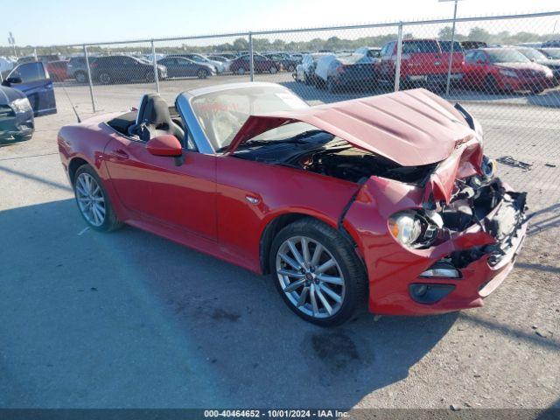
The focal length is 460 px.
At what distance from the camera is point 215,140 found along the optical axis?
3.72m

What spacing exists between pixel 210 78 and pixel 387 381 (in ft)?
87.2

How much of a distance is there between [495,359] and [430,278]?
65cm

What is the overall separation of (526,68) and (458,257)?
543 inches

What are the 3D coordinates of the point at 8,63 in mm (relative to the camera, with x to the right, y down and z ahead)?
(-13693, -7387, 22969)

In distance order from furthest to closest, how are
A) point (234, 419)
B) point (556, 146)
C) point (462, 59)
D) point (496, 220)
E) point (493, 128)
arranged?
point (462, 59), point (493, 128), point (556, 146), point (496, 220), point (234, 419)

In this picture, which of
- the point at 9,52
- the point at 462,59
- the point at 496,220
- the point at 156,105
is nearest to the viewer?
the point at 496,220

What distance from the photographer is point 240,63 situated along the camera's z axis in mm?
28734

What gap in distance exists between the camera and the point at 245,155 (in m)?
3.53

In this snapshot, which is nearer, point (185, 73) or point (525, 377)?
point (525, 377)

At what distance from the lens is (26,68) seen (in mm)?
11430

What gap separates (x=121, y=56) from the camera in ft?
83.2

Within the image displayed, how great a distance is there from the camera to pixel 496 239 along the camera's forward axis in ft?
9.43

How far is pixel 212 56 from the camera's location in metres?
36.8

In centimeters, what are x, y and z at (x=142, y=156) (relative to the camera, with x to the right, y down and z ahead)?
(-122, -48, 404)

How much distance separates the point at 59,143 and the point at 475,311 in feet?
14.8

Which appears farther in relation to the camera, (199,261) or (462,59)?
(462,59)

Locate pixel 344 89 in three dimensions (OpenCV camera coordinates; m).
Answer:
(1.94, -3.64, 13.77)

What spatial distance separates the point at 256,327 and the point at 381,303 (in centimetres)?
89

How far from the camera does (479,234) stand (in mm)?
2717

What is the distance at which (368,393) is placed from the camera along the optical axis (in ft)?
8.25

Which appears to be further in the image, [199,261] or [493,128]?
[493,128]

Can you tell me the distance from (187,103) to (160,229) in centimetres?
114
